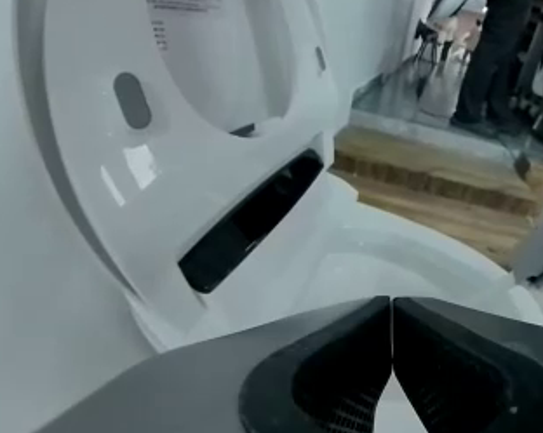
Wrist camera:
1. How far away does the lid at (x=195, y=23) sit from the point where this was shot? Report lengths in centimeters.
28.7 centimeters
2. Guess how far point (x=371, y=32) is from the lens. Report lengths in centimeters.
123.2 centimeters
3. Please compute the straight-line distance between point (x=453, y=183) and the lid at (x=195, y=23). Report lengths in centimeters.
110.5 centimeters
